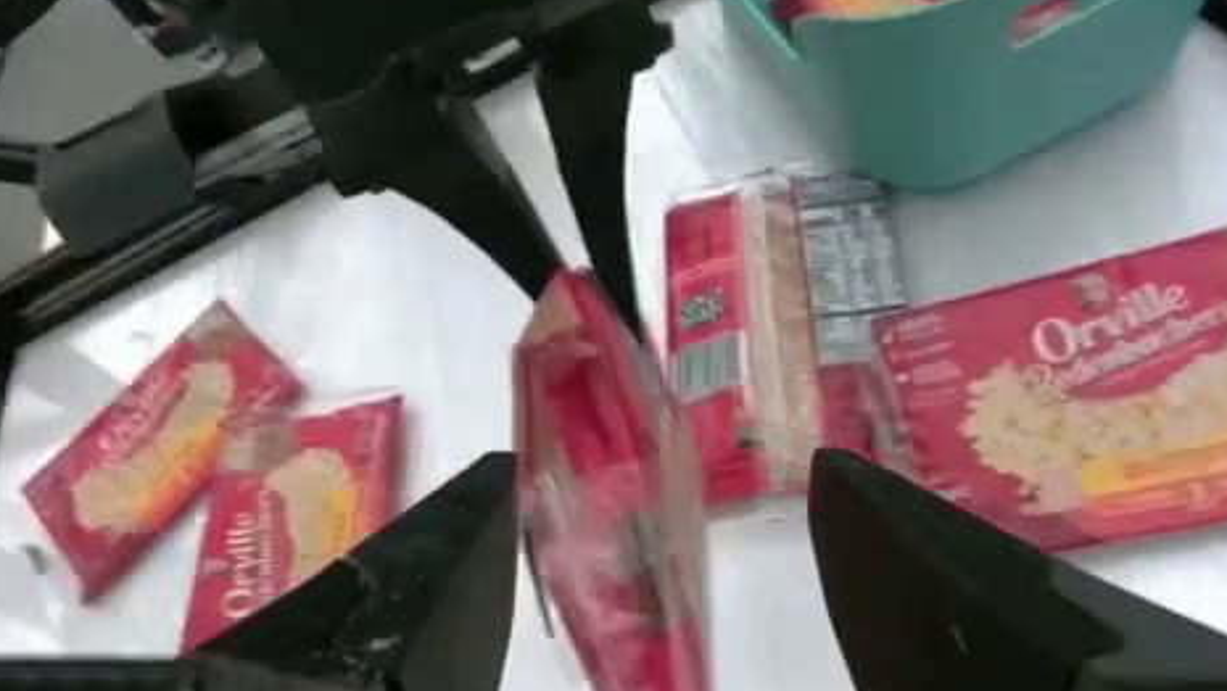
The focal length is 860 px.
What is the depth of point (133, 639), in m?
0.43
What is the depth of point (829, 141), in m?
0.40
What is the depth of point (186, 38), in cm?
250.3
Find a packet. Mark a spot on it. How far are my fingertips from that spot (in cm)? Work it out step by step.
Where the fingertips would meet: at (661, 484), depth ≈ 10.9 cm
Packet: at (120, 478), depth ≈ 47.2 cm
Forward = object depth - fingertip depth = 47.2 - 10.9 = 36.3 cm
Right of the fingertips ≈ -26.5 cm
Down from the fingertips ≈ 5.9 cm
Total distance = √(forward² + right² + down²) = √(36.3² + (-26.5)² + 5.9²) = 45.3 cm
